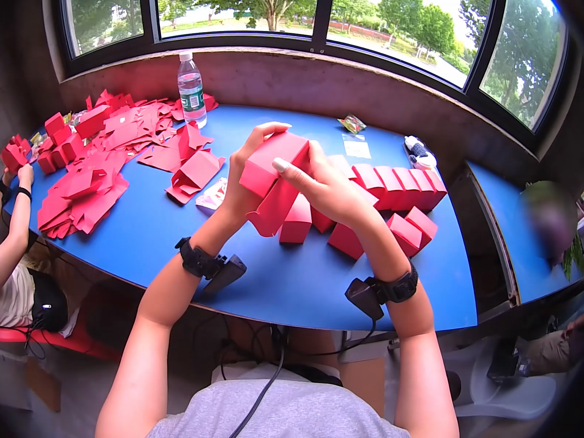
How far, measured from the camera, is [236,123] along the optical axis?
1.954 ft

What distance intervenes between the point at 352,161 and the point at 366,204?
336mm

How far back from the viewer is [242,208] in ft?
0.906

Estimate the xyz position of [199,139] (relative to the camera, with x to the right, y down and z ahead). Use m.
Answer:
(-0.226, -0.193, 0.495)

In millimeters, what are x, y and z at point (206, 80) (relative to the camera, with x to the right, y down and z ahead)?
(-272, -448, 591)

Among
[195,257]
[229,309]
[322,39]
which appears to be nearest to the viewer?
[195,257]

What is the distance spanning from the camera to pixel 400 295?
0.836 feet

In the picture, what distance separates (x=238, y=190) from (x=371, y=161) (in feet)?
1.358

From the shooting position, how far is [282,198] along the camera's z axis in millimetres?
270

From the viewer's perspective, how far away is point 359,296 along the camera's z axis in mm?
268

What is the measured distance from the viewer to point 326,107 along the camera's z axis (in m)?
0.659

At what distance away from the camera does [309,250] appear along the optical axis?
1.336ft

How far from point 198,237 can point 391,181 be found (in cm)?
37.1

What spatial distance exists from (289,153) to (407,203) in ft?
0.963

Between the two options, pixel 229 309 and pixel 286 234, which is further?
pixel 286 234

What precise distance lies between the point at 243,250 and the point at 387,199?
0.289 m

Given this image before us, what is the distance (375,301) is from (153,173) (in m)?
0.524

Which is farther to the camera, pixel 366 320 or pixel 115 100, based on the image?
pixel 115 100

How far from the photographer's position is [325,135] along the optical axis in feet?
1.933

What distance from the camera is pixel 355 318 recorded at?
0.345 m

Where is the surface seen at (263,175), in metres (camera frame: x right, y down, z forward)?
(-0.032, -0.049, 0.249)

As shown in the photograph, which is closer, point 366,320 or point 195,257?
point 195,257

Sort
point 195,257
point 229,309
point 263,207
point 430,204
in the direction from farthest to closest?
point 430,204 → point 229,309 → point 195,257 → point 263,207
